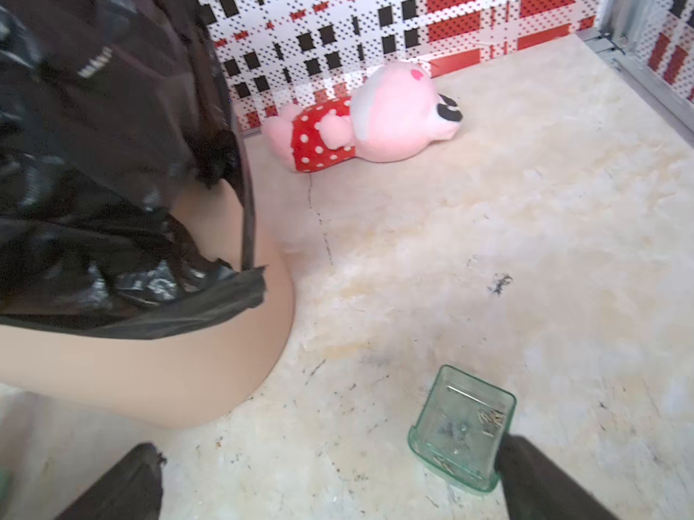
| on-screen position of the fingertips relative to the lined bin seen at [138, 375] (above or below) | below |
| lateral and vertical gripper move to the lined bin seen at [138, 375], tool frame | 123 mm left, 80 mm down |
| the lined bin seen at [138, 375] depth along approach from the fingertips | 118 mm |
